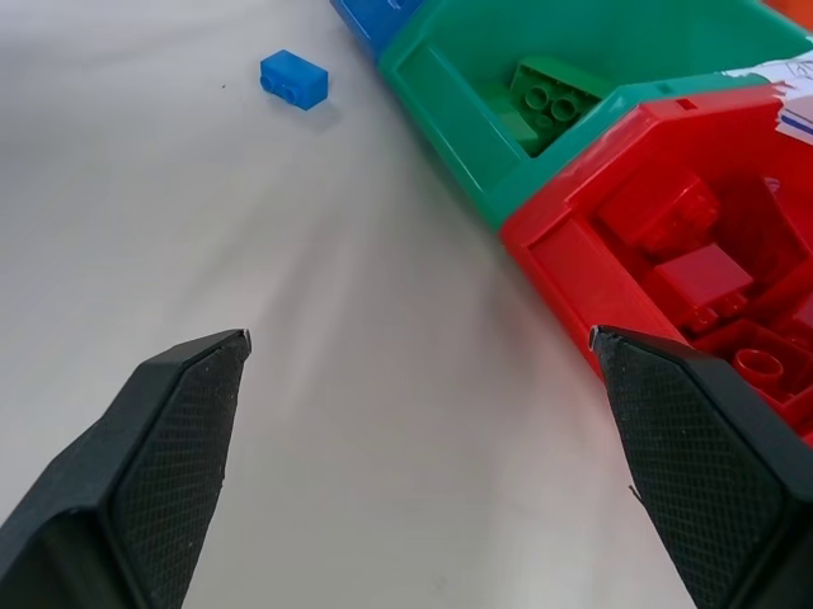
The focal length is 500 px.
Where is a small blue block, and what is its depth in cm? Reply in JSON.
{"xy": [288, 76], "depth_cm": 24.3}
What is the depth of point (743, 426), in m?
0.063
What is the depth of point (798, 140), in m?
0.207
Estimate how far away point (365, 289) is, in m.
0.207
